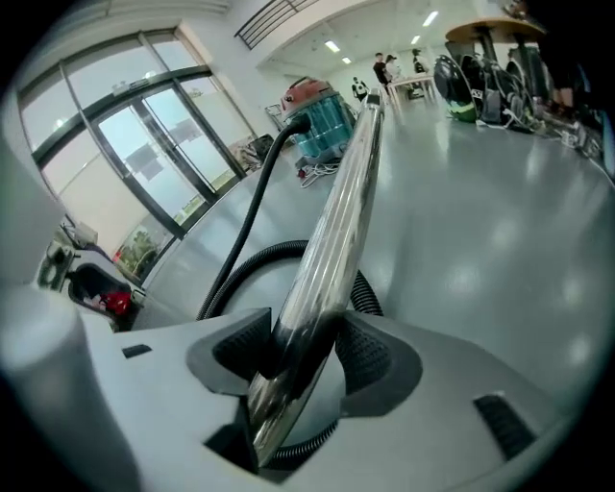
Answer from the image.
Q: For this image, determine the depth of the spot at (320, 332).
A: 8.7 cm
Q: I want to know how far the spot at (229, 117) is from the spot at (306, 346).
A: 384.7 cm
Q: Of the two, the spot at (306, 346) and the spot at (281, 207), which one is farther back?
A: The spot at (281, 207)
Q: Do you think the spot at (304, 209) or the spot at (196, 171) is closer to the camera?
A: The spot at (304, 209)
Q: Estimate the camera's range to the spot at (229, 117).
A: 234.4 cm
